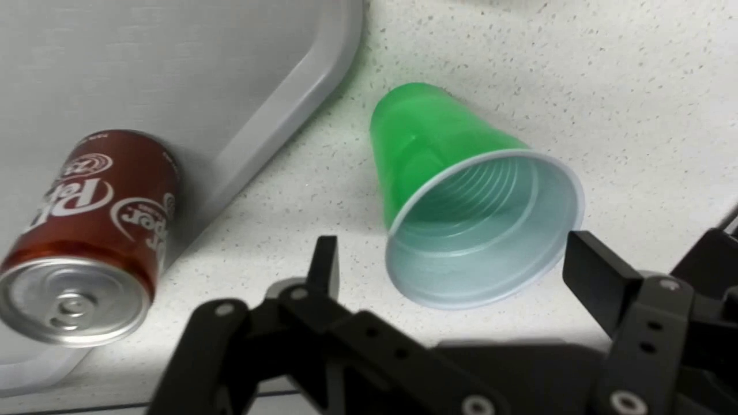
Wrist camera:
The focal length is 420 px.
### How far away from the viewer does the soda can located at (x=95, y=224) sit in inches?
about 6.8 inches

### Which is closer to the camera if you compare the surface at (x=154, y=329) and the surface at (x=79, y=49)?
the surface at (x=79, y=49)

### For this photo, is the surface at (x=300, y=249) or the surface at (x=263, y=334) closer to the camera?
the surface at (x=263, y=334)

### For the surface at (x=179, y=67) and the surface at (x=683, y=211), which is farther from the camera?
the surface at (x=683, y=211)

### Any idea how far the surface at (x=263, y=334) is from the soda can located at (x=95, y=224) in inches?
about 4.5 inches

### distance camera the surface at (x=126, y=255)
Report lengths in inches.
about 6.8 inches

